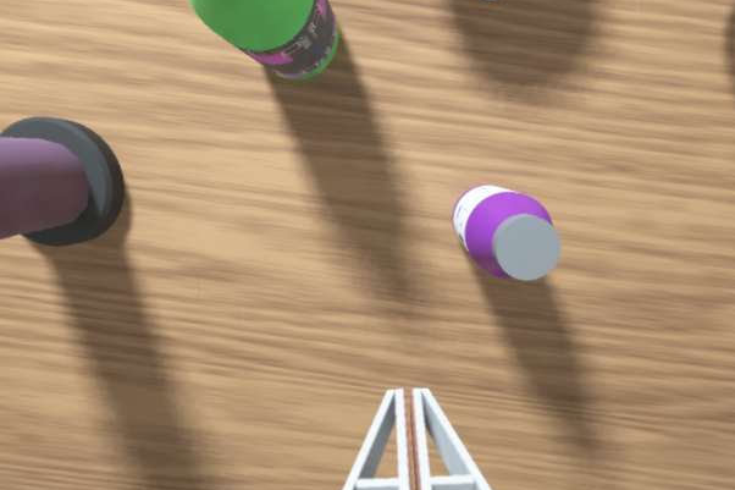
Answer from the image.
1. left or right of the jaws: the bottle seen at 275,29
left
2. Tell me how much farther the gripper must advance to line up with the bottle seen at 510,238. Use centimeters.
13.7cm
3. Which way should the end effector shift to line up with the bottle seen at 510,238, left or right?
right
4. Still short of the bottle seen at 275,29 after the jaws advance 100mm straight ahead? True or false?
true
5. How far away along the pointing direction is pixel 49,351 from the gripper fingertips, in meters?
0.264m
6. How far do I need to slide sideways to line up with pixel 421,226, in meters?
right: 0.025m
